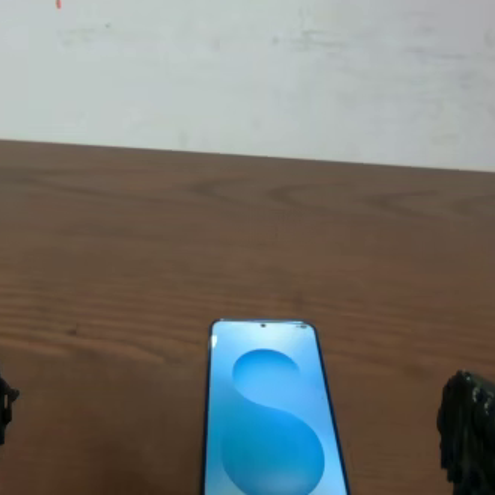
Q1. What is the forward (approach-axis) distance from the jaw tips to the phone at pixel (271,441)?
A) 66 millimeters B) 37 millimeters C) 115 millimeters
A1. C

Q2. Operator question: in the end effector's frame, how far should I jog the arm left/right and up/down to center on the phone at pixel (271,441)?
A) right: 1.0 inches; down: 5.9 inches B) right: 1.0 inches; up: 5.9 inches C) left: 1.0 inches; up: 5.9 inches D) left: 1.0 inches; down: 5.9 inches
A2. A

